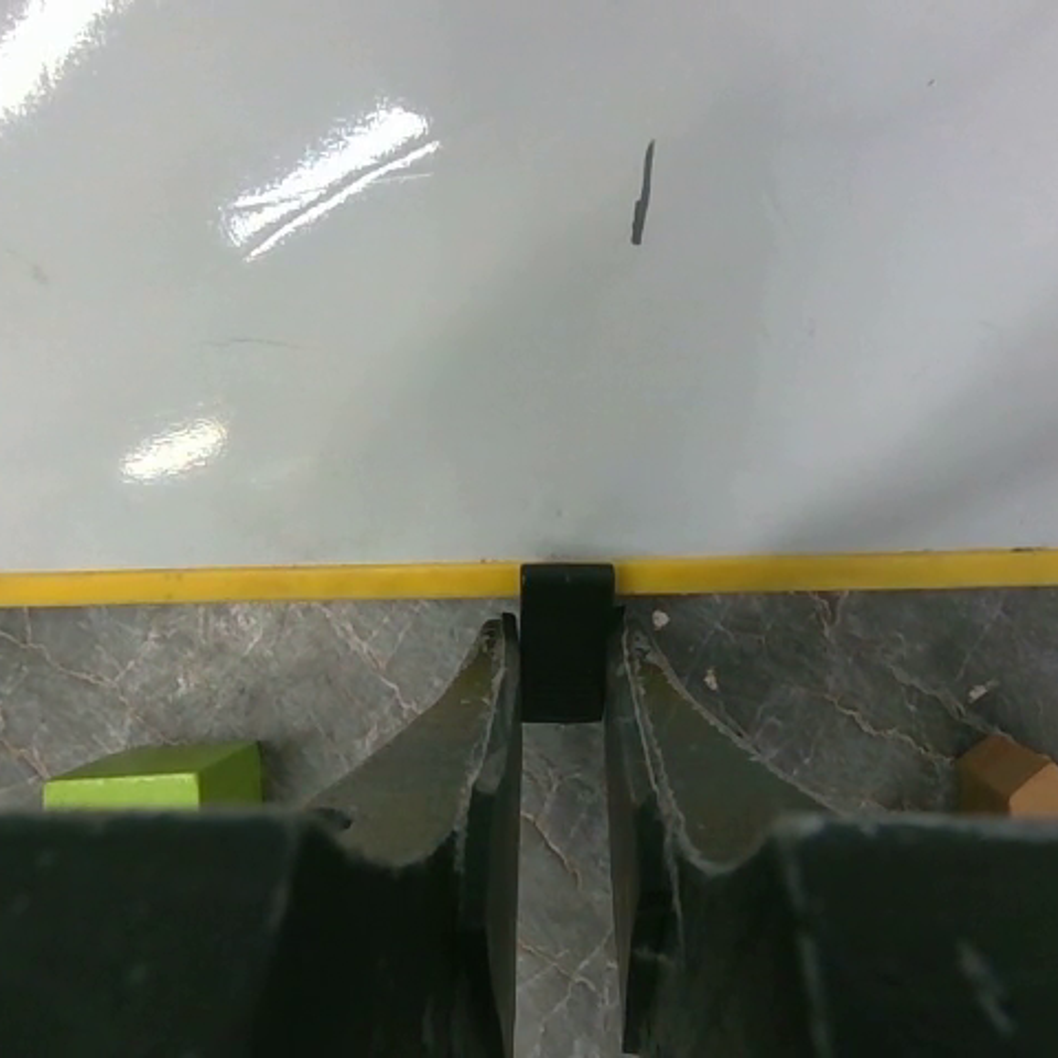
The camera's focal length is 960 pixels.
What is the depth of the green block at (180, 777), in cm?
14.4
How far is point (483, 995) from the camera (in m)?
0.07
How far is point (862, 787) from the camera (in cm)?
16.2
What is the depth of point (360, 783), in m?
0.08
